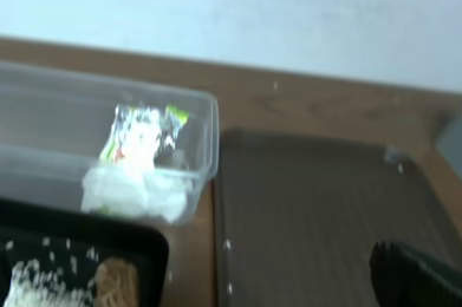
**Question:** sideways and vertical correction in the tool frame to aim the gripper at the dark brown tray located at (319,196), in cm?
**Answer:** right: 16.3 and down: 22.6

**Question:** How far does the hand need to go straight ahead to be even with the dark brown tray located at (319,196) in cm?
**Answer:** 32.9

